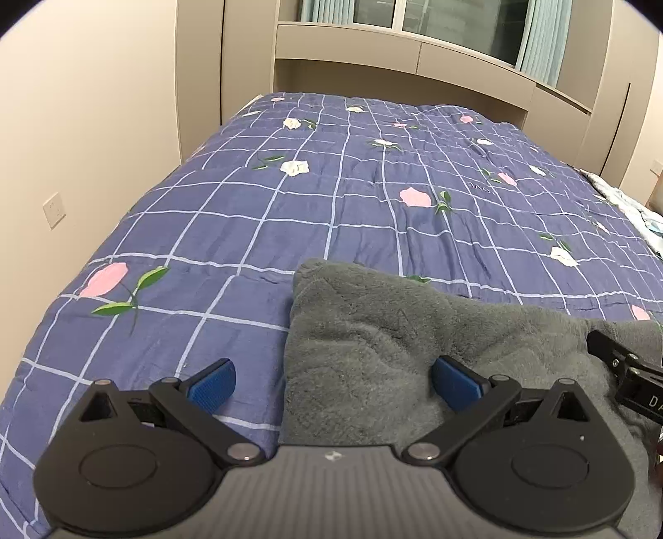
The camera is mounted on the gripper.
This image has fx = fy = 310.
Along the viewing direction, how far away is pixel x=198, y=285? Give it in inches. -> 8.6 inches
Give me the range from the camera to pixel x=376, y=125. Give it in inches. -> 25.4 inches
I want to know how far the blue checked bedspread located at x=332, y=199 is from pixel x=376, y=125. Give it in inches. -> 16.6 inches
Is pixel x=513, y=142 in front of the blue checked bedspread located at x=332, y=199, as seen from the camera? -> nope
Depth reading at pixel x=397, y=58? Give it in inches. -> 45.5 inches
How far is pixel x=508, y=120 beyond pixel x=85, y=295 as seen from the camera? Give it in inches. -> 46.5 inches
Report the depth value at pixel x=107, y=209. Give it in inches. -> 38.3 inches
